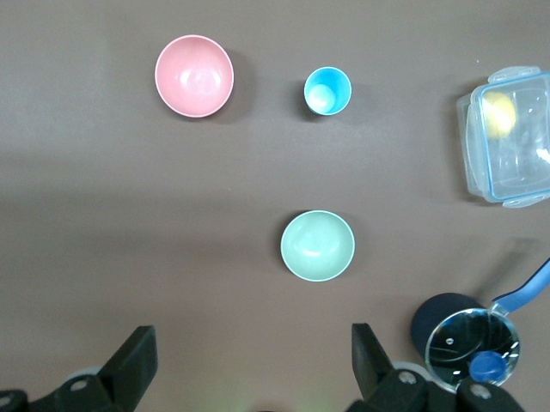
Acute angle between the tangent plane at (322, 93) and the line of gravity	88 degrees
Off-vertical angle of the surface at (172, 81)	53 degrees
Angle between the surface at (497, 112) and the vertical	84 degrees
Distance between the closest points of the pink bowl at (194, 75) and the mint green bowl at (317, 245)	24.3 cm
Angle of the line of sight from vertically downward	9 degrees
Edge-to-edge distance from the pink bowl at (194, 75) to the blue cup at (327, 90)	12.7 cm
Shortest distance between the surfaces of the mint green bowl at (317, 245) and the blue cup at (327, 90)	17.5 cm
